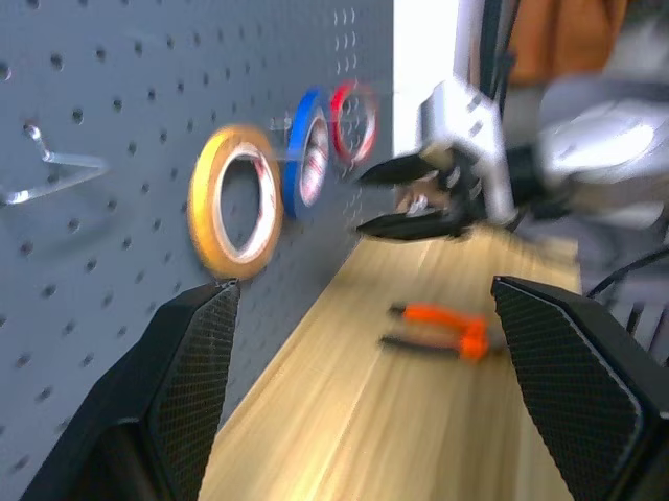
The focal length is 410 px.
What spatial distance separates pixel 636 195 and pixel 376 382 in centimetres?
25.2

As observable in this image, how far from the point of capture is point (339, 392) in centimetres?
37.3

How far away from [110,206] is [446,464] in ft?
0.968

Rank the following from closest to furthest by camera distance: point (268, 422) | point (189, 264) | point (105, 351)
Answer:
point (105, 351), point (189, 264), point (268, 422)

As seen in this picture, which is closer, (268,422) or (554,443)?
(554,443)

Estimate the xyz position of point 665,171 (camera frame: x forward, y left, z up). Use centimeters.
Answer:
(25.0, -20.3, 5.0)

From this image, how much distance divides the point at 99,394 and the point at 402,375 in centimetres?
35.5

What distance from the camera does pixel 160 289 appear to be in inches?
10.05

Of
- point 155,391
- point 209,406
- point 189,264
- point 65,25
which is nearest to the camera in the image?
point 155,391

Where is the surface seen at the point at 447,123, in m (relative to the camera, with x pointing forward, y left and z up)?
(0.245, -0.068, 0.077)

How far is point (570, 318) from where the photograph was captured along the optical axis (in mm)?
75

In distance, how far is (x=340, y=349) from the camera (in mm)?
417

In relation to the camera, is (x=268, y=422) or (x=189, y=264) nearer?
(x=189, y=264)

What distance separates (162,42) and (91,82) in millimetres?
55

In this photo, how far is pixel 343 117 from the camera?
1.481 ft

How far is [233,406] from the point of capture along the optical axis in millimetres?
353

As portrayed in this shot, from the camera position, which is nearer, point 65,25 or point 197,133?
point 65,25

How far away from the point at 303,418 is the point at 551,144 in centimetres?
28.7

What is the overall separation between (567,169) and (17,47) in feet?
0.993

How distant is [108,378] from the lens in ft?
0.207

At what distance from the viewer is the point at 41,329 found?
0.192 meters

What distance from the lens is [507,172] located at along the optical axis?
0.288 meters

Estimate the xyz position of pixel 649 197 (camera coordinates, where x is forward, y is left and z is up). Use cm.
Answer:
(26.5, -20.5, 3.6)
